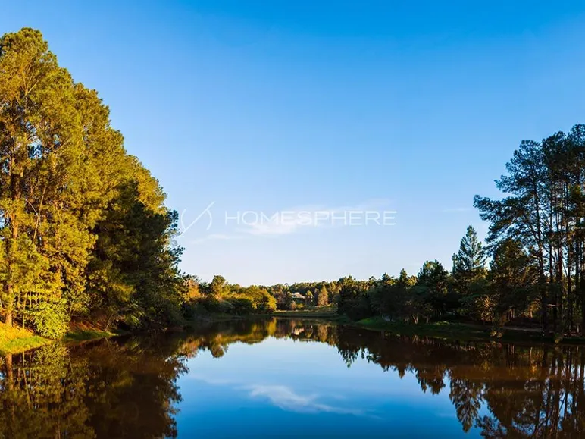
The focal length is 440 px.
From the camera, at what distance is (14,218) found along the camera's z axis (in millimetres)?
25851

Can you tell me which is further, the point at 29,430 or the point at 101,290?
the point at 101,290

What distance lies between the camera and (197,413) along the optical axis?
37.9 feet

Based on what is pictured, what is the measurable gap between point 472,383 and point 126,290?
83.7 ft

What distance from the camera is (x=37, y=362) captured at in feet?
62.9

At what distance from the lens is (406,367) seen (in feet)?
68.3

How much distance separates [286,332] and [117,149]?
28109 mm

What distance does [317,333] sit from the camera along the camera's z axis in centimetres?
4904

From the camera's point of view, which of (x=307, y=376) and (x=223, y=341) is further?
(x=223, y=341)

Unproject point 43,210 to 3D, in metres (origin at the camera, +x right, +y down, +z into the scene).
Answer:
(-16.41, -0.60, 29.13)

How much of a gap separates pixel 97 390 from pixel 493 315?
1261 inches

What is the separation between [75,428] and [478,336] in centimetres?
3731

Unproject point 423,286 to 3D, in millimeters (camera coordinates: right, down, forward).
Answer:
(19321, 9811, 65677)

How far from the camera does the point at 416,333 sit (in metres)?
47.3

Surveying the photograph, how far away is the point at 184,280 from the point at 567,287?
3507 centimetres

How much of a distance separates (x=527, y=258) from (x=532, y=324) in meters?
14.4

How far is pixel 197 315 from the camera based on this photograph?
259ft

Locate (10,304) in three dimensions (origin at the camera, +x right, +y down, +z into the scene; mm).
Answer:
(-15794, 4761, 24763)

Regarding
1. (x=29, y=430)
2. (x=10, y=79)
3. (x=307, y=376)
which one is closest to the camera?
(x=29, y=430)

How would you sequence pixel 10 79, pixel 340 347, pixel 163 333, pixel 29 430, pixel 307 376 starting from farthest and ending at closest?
pixel 163 333
pixel 340 347
pixel 10 79
pixel 307 376
pixel 29 430

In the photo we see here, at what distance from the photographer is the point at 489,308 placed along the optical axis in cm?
4072

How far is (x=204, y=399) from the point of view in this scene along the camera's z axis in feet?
43.6
